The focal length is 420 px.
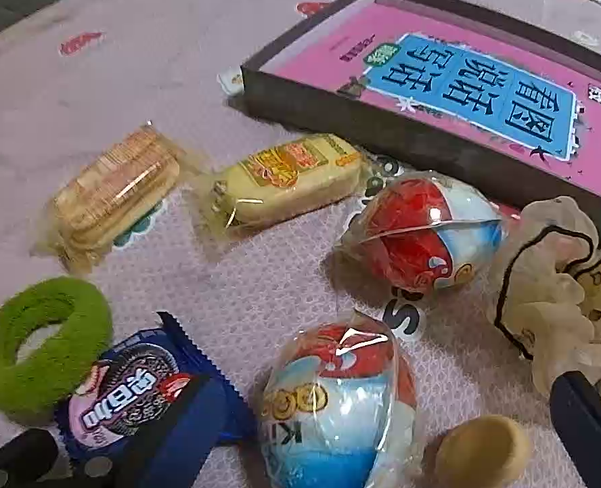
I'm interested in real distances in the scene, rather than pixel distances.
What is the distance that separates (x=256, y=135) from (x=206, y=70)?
0.326ft

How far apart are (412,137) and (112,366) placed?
200mm

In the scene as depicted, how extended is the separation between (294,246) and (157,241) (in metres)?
0.073

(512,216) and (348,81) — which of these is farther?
(348,81)

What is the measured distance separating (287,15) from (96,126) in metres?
0.222

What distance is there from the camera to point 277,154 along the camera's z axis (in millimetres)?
218

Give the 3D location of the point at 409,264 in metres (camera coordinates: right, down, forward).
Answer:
(0.043, 0.008, 0.159)

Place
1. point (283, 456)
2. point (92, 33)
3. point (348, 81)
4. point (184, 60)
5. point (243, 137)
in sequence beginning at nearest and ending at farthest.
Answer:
point (283, 456)
point (243, 137)
point (348, 81)
point (184, 60)
point (92, 33)

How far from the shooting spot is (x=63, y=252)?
207 millimetres

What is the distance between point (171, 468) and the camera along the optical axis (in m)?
0.079

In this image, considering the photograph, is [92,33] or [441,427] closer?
[441,427]

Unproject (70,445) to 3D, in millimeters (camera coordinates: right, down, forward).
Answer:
(-90, 71, 125)

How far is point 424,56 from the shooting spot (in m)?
0.325

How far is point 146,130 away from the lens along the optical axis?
0.227 meters

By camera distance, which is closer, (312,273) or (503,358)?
(503,358)

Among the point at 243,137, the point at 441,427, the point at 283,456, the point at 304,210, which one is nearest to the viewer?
the point at 283,456

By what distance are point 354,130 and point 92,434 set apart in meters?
0.218

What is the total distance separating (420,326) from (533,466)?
0.257 feet

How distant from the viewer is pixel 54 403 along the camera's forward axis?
0.132 metres

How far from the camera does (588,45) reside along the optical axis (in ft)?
1.149

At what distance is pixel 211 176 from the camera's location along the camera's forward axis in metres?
0.239

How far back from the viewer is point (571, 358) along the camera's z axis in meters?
0.122

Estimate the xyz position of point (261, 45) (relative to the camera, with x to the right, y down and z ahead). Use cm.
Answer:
(-4.2, -17.6, 34.2)
